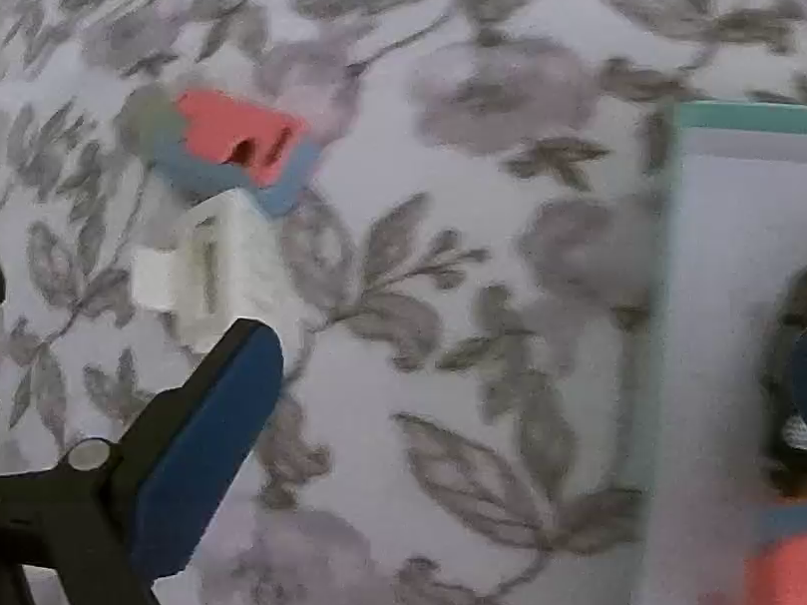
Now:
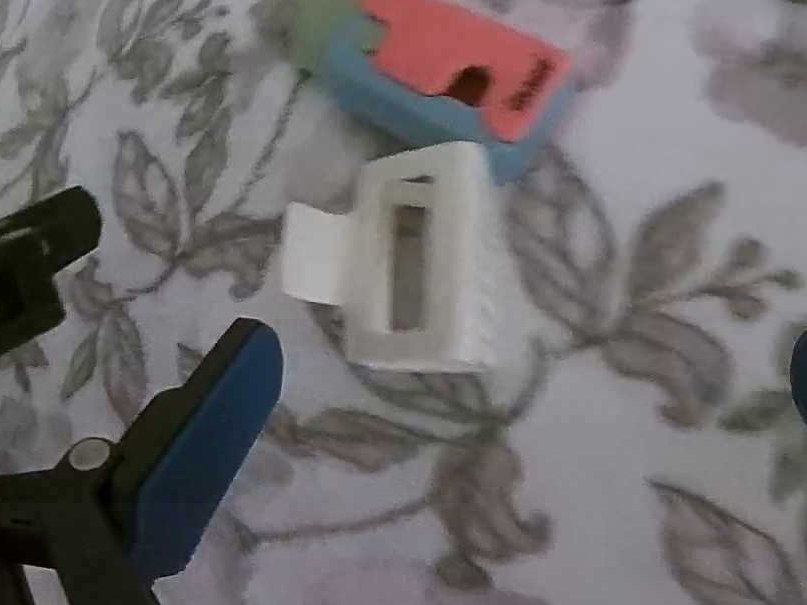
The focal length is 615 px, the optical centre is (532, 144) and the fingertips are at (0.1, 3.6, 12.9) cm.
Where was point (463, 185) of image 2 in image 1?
[231, 218]
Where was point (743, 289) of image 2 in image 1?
[445, 266]
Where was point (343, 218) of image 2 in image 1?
[168, 255]
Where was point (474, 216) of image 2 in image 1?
[240, 238]
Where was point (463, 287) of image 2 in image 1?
[234, 287]
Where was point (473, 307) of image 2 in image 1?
[245, 301]
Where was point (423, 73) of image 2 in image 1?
[216, 149]
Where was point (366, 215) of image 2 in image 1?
[183, 252]
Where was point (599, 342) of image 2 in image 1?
[344, 317]
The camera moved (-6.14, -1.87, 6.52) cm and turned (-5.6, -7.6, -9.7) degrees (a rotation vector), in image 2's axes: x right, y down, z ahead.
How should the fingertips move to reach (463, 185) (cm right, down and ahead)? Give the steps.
Same point in image 1: (231, 218)
Lens distortion: too large to triangulate
Estimated depth ≈ 13.7 cm
Right of the camera = (x − centre x) × depth / focal length = (463 − 532) × 13.7 / 615 = -1.5 cm
Down from the camera = (y − centre y) × depth / focal length = (185 − 144) × 13.7 / 615 = 0.9 cm
Offset = (right, down, depth) − fingertips = (-1.5, 0.9, 13.7) − (0.1, 3.6, 12.9) = (-1.6, -2.7, 0.8) cm
Is that point where the fingertips would close? no
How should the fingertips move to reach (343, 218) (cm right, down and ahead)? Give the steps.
Same point in image 1: (168, 255)
Lens distortion: too large to triangulate
Estimated depth ≈ 14.6 cm
Right of the camera ≈ -4.7 cm
Down from the camera ≈ 1.8 cm
Offset = (right, down, depth) − fingertips = (-4.7, 1.8, 14.6) − (0.1, 3.6, 12.9) = (-4.8, -1.8, 1.7) cm
Is that point where the fingertips would close? no
